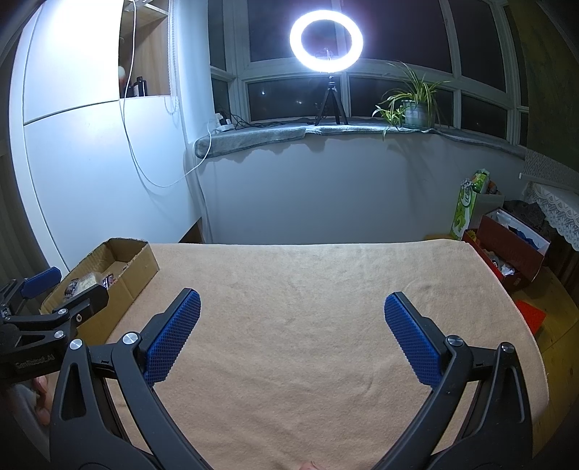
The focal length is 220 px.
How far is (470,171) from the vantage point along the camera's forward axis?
0.69 meters

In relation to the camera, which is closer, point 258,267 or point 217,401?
point 217,401

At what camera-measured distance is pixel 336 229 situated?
0.87 meters

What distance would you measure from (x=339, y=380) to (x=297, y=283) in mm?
175

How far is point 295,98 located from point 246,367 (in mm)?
1535

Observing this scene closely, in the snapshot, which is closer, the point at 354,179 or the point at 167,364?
the point at 167,364

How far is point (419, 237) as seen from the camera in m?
0.88

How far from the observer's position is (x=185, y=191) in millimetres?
787

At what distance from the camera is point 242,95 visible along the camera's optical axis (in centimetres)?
130.8

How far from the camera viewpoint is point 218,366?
0.729ft

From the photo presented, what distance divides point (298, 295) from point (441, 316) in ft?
0.72

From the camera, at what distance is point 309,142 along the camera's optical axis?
2.396ft

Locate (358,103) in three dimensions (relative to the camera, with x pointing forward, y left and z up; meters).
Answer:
(1.290, -0.461, 0.850)

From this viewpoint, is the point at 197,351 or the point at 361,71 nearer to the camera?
the point at 197,351

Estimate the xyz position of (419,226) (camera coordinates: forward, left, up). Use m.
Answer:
(0.849, -0.560, 0.008)

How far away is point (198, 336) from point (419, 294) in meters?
0.33

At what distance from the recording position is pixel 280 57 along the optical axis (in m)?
1.17

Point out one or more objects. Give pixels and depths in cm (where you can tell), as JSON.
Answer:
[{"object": "green bag", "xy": [470, 206], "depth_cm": 67.2}, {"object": "red box", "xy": [510, 253]}]
